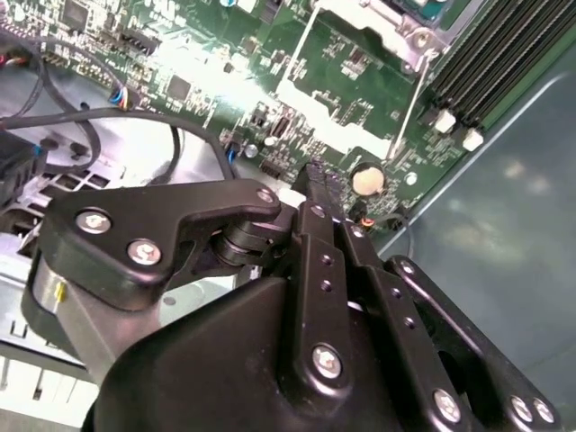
Query: is the camera less than 9 centimetres away from point column 528, row 310
Return JSON.
Result: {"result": false}
Query: is the camera less than 10 centimetres away from point column 297, row 338
Return JSON.
Result: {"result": true}
Query: is the camera less than 40 centimetres away from point column 49, row 161
Return JSON.
Result: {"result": true}
Query: is the camera less than 9 centimetres away from point column 557, row 54
Return JSON.
Result: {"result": false}
Query: is the camera less than 3.4 centimetres away from point column 58, row 240
Return JSON.
Result: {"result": false}
Query: is the camera less than 6.1 centimetres away from point column 192, row 228
Return JSON.
Result: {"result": false}
Query: Need depth of point column 350, row 301 from the camera. I need it in centimetres. Return JSON.
Result: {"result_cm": 10.2}
Query: Report the point-to-point distance between point column 557, row 54 and point column 350, row 301. I need it in centimetres. Return JSON.
Result: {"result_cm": 17.7}
